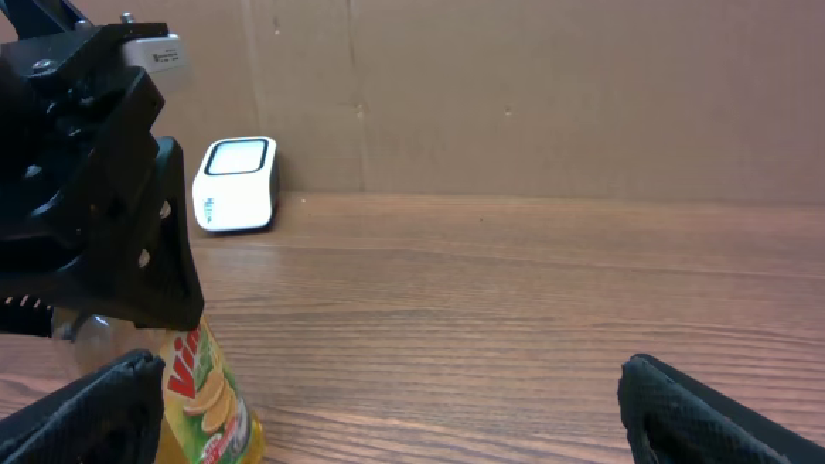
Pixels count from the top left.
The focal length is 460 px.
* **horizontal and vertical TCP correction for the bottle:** Left by 8.7 centimeters and down by 10.9 centimeters.
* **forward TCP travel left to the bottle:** 7.4 centimeters.
